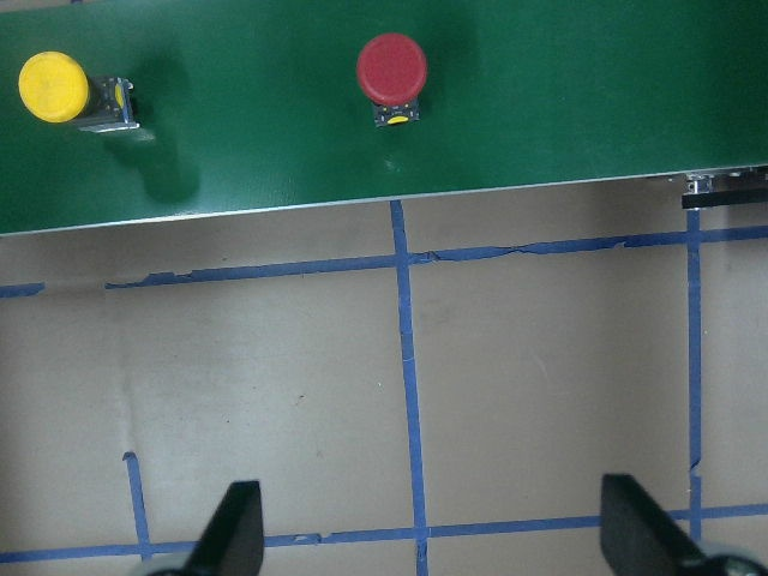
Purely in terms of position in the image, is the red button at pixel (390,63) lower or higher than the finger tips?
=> higher
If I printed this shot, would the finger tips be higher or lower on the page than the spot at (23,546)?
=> higher
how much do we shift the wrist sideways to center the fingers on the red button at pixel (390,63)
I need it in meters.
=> 0.010 meters to the left
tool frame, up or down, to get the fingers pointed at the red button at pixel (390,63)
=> up
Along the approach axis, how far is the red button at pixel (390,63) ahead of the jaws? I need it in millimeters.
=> 179 millimeters
